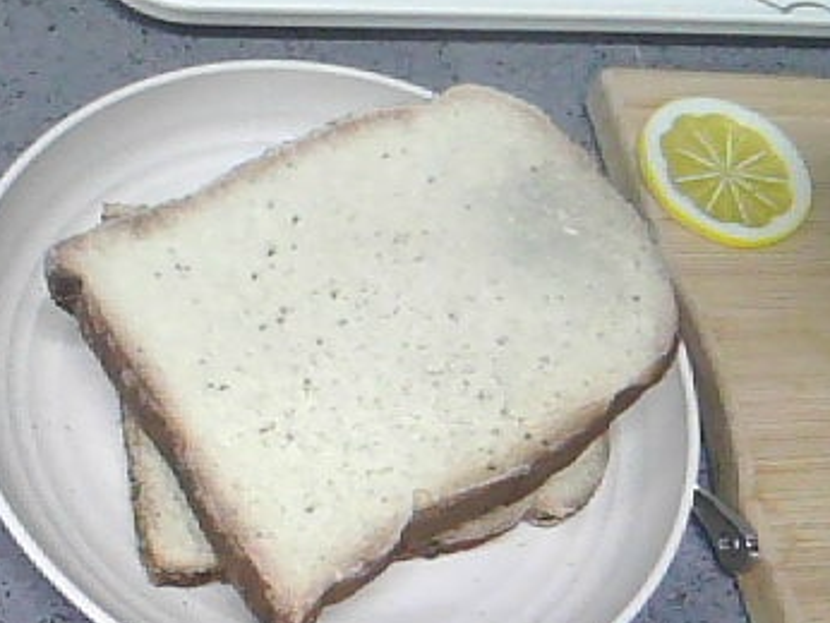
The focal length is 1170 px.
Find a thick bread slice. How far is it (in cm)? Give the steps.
Location: (363, 339)
Endpoints: (278, 147), (500, 504)
Apparent span = √((500 − 278)² + (504 − 147)²) = 420 px
Actual span ≈ 10.6 cm
Distance = focal length × actual span / apparent span = 1170 × 10.6 / 420 = 29.5 cm
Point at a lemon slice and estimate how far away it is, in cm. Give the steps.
Location: (720, 166)
Endpoints: (647, 126), (805, 216)
Apparent span = √((805 − 647)² + (216 − 126)²) = 182 px
Actual span ≈ 6.0 cm
Distance = focal length × actual span / apparent span = 1170 × 6.0 / 182 = 38.6 cm
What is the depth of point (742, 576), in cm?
32.8
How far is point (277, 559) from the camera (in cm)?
25.8
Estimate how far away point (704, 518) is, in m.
0.33
